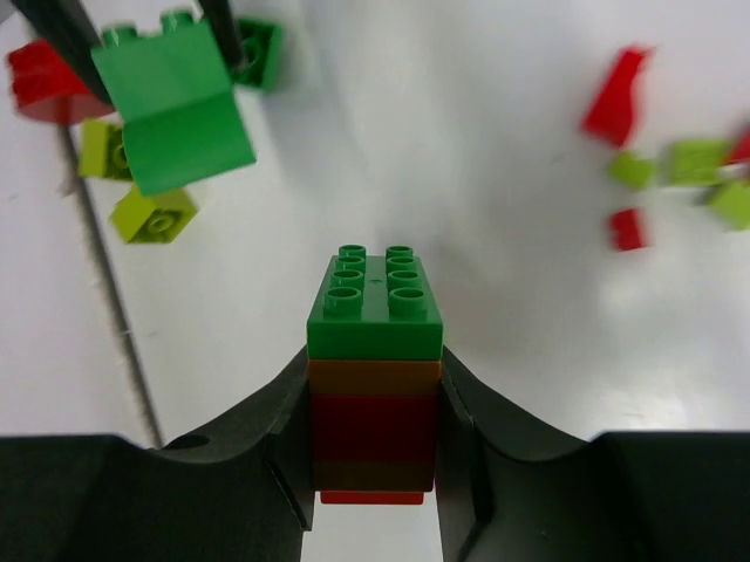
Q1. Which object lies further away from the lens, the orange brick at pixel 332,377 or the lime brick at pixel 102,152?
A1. The lime brick

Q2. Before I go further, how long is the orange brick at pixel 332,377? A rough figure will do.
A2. 0.03 meters

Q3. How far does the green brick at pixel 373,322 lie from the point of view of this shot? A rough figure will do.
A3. 0.10 meters

